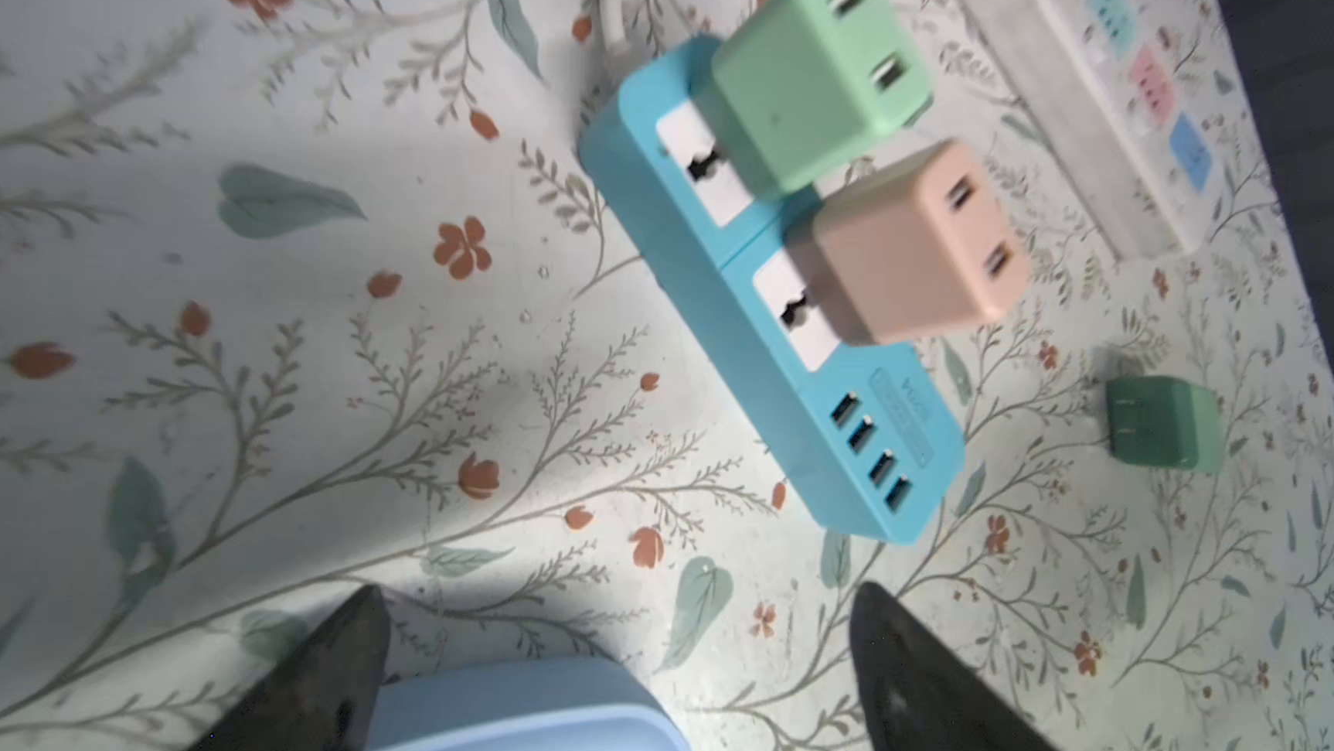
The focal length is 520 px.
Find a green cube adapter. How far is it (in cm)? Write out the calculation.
Pixel: (815, 83)
Edges: (763, 3), (856, 157)
Apparent span = sqrt((856 - 763)^2 + (157 - 3)^2) = 180 px
True span ≈ 3.9 cm
Distance from the camera = focal length * true span / apparent span = 520 * 3.9 / 180 = 11.3 cm
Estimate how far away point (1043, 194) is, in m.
0.27
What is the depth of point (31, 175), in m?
0.12
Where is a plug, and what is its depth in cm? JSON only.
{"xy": [907, 250], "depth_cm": 12.7}
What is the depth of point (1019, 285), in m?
0.13
